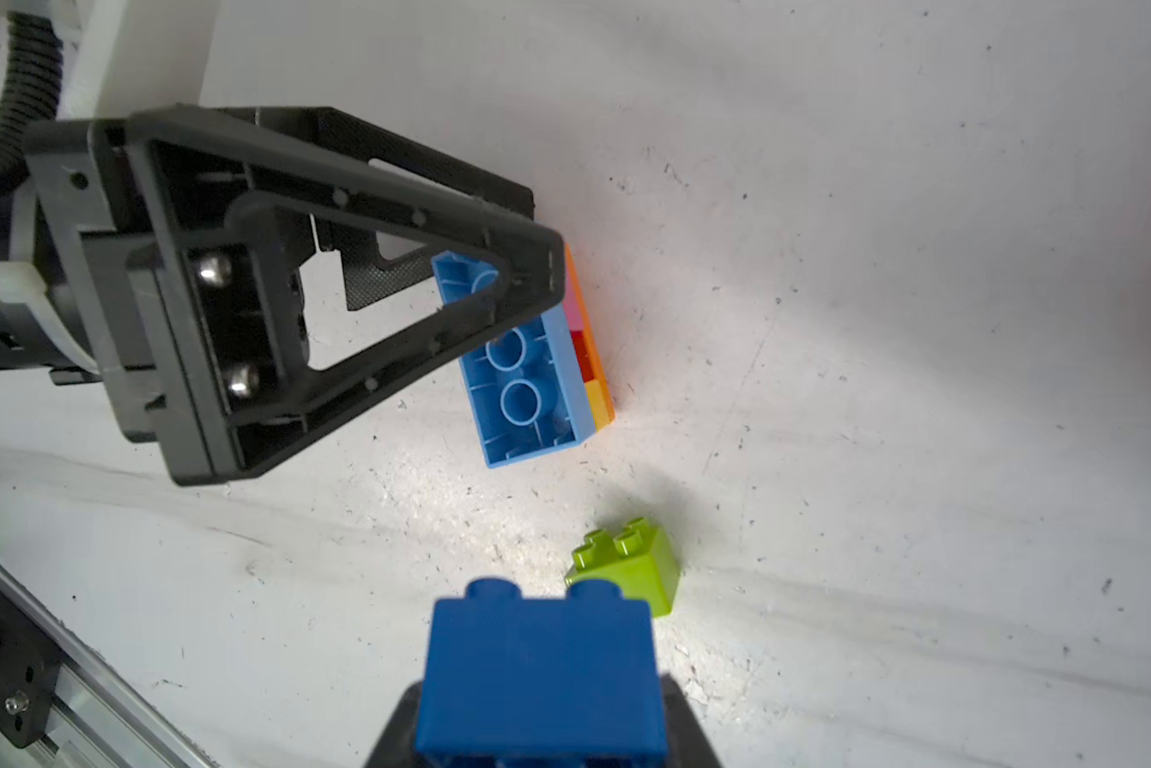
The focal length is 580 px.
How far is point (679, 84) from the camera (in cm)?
20.0
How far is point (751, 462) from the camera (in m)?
0.203
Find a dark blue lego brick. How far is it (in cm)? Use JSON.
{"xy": [540, 710], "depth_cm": 7.4}
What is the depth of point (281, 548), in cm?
27.7
